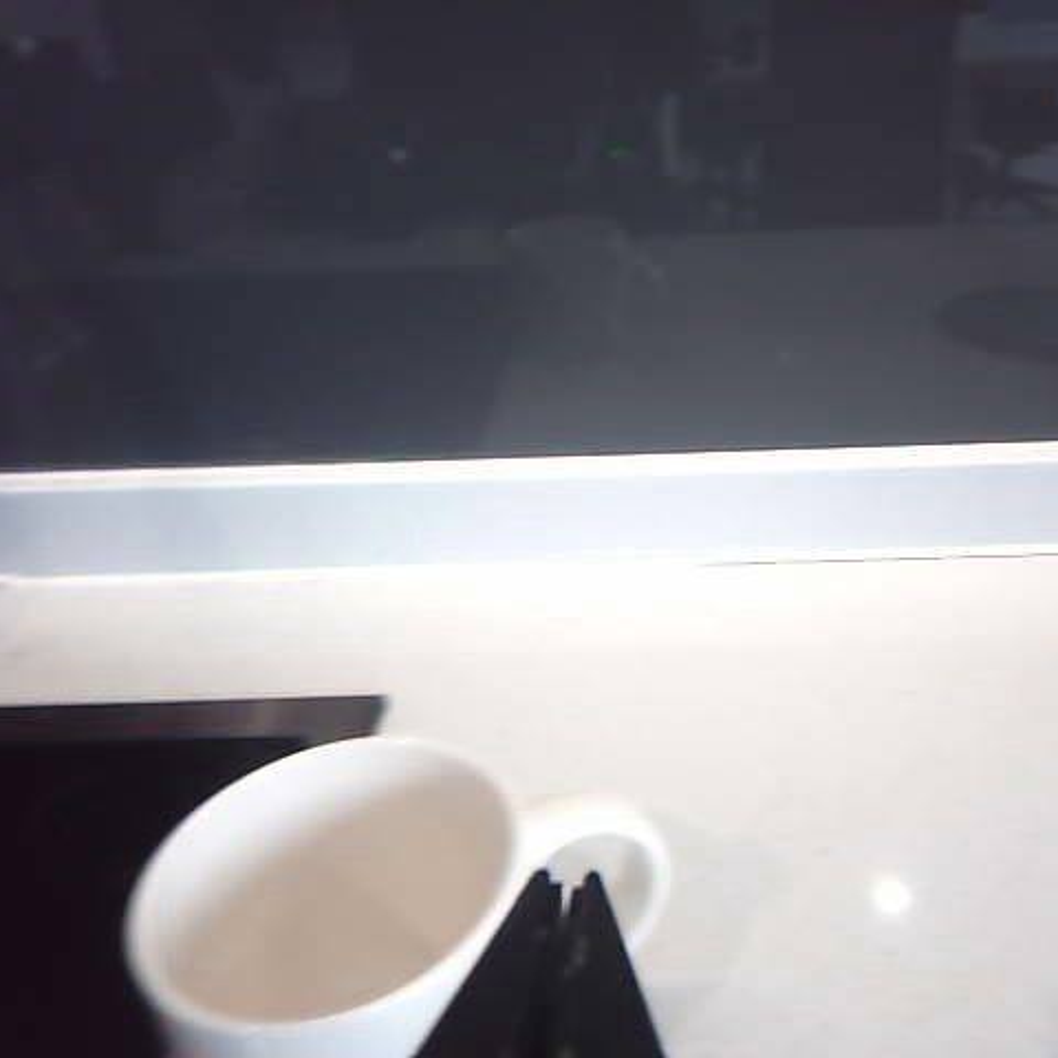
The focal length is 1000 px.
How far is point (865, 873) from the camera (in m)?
0.34
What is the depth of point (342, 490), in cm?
50.1
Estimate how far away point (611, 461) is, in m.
0.51
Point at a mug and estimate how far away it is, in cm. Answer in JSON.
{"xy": [311, 915], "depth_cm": 26.2}
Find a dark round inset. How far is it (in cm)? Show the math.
Pixel: (1041, 325)
Opposite edges: (1045, 362), (1056, 290)
Span in the image = √((1056 - 1045)² + (362 - 290)²) = 73 px
True span ≈ 3.5 cm
Depth = focal length · true span / span in the image = 1000 · 3.5 / 73 = 47.9 cm
